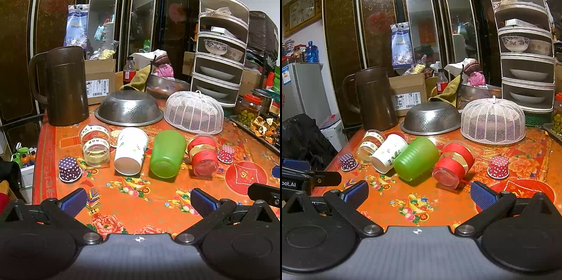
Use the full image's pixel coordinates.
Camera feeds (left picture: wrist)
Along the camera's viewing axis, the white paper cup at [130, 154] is 287 mm out.
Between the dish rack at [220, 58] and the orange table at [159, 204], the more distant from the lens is the dish rack.
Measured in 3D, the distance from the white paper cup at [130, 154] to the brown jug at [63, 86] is 331 mm.
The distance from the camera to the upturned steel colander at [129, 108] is 513 mm.
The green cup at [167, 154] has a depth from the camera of 292 mm.
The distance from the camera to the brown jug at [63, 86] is 439 mm.
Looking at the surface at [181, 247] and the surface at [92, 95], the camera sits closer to the surface at [181, 247].
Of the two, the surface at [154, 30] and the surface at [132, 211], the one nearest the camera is the surface at [132, 211].
